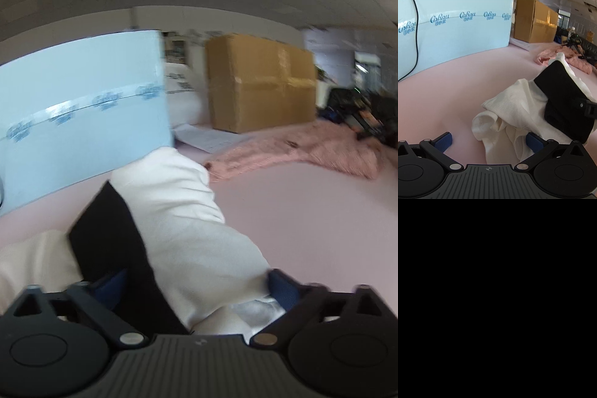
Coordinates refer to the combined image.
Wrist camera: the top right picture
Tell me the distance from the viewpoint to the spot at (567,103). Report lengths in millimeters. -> 161 mm
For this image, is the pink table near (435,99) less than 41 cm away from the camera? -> Yes
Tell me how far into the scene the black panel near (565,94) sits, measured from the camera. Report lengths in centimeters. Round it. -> 17 cm
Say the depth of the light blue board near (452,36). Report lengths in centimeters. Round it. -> 29 cm
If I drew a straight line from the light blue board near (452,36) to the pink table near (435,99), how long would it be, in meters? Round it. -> 0.21 m
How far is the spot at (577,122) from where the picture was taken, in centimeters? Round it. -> 15 cm
